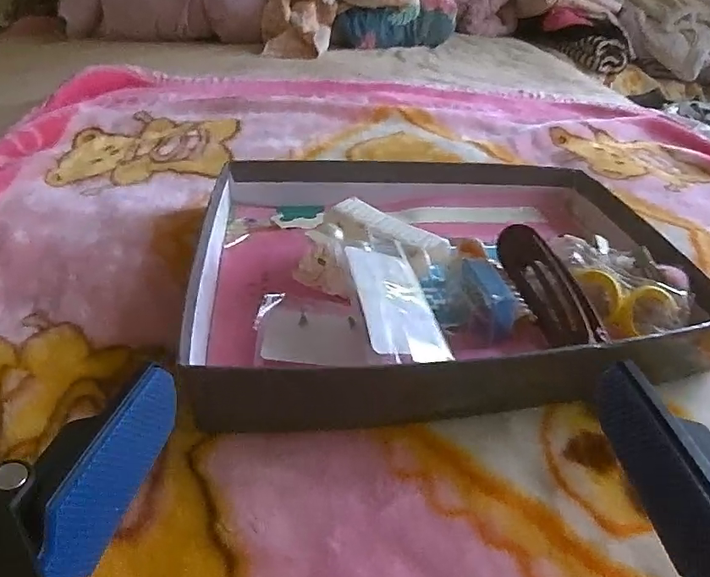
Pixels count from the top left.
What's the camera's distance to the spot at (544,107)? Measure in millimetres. I'd say 757 mm.
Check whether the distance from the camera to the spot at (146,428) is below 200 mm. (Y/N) Y.
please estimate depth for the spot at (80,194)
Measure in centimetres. Somewhere near 41 cm.
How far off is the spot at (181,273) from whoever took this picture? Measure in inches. Estimated at 13 in.
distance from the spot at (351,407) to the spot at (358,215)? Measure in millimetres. Around 131 mm.
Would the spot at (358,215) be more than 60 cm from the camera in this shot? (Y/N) N.
